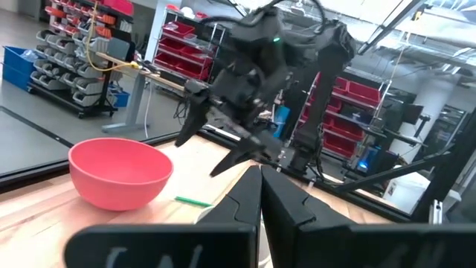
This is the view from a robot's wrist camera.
### Give me the in-plane correction for aiming the gripper at the green straw seen at 189,201.
left 0.106 meters, then down 0.213 meters

